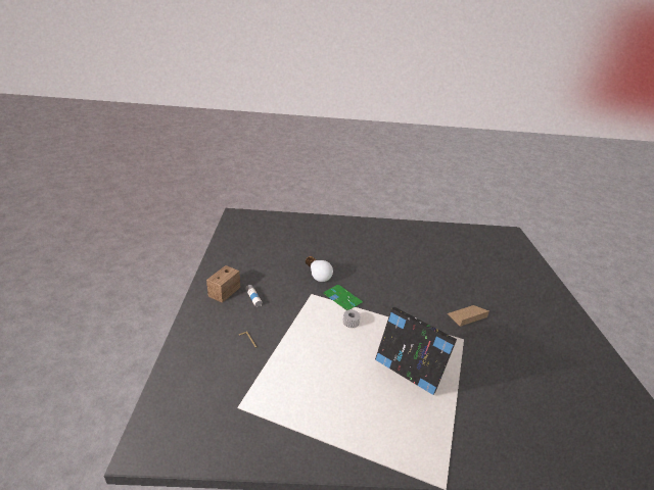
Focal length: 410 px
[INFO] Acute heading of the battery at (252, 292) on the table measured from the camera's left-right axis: 62°
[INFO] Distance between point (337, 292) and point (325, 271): 6 centimetres
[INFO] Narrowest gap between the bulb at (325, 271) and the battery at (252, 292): 15 centimetres
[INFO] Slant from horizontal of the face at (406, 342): 75°
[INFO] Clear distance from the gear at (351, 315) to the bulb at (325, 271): 12 centimetres
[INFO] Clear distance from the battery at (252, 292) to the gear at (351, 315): 19 centimetres
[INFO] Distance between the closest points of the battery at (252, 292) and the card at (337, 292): 15 centimetres
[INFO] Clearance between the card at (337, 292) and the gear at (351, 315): 2 centimetres
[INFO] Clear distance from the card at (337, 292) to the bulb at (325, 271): 2 centimetres
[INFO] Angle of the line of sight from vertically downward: 57°
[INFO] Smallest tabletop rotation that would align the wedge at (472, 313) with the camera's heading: 61°
